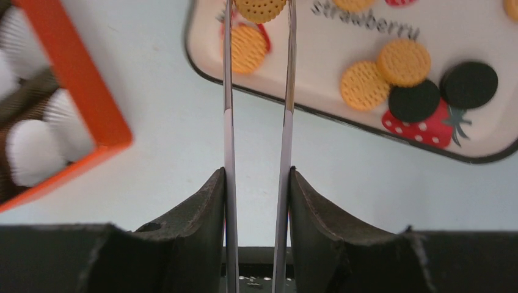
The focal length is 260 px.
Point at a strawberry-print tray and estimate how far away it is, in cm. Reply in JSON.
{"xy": [465, 30], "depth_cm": 25.0}
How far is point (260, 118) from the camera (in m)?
0.299
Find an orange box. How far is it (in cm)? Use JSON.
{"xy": [46, 12], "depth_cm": 28.5}
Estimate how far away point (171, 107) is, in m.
0.315
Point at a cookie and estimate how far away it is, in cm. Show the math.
Location: (404, 62)
Edges: (381, 51), (427, 74)
Size in pixels = sqrt((427 - 381)^2 + (74 - 51)^2) = 51 px
Physical size ≈ 4.6 cm
Depth = focal length * physical size / size in pixels = 260 * 4.6 / 51 = 23.5 cm
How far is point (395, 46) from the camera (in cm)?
25.1
